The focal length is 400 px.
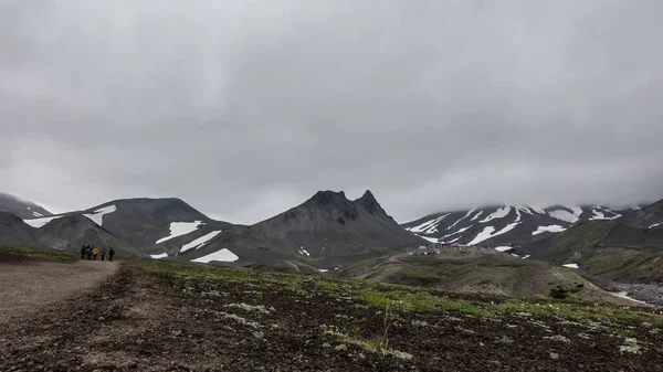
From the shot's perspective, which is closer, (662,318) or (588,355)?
(588,355)

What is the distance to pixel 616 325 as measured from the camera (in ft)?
106

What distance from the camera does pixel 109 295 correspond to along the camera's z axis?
25.6 metres

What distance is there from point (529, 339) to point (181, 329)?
18.2m

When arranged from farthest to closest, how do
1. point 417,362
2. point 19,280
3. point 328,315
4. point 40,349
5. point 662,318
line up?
point 662,318 > point 19,280 > point 328,315 > point 417,362 > point 40,349

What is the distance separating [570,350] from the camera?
19953 millimetres

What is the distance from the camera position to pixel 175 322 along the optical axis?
18016 mm

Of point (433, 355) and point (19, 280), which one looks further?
point (19, 280)

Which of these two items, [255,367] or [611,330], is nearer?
[255,367]

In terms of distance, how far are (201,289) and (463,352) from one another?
2221 centimetres

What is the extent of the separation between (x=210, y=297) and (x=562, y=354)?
21553 millimetres

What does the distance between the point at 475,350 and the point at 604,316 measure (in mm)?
30526

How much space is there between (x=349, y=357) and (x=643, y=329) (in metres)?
29.2

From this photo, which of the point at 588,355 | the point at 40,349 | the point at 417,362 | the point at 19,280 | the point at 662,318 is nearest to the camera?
the point at 40,349

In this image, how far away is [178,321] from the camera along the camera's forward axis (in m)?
18.3

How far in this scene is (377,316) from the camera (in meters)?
25.9

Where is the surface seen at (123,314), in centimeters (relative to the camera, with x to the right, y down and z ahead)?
(-960, 591, 1852)

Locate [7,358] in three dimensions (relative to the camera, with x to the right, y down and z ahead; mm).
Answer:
(-9686, 5148, 11992)

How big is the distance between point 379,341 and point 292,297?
16.3 meters

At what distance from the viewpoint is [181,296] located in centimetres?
2744

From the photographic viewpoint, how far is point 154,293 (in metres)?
27.5

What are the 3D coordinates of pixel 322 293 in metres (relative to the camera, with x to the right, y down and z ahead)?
(-0.92, 10.48, 39.25)

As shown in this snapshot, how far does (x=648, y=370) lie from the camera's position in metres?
17.0
